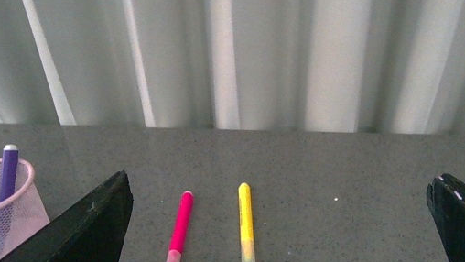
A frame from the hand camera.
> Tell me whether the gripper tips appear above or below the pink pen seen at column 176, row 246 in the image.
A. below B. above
B
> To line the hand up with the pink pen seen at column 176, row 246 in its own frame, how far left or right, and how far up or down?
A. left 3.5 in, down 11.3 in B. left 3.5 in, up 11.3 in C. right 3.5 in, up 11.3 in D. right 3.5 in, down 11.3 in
A
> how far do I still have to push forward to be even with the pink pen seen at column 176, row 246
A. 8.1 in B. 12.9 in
A
